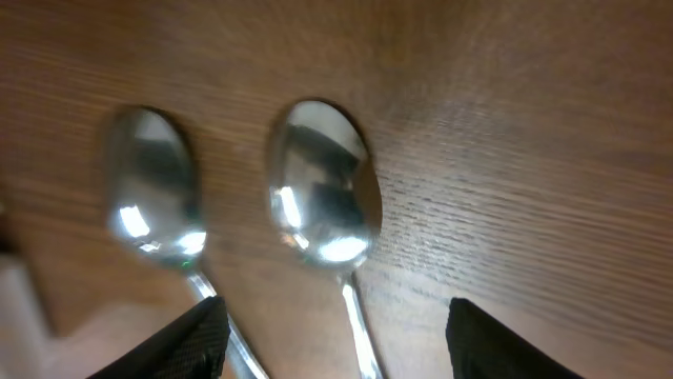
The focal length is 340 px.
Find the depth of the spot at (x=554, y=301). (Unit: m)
0.153 metres
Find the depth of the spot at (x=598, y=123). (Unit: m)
0.112 metres
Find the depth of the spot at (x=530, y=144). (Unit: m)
0.118 metres
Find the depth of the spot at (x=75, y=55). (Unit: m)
0.117 metres
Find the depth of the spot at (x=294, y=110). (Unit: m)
0.119 metres
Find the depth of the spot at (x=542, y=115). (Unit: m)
0.113 metres
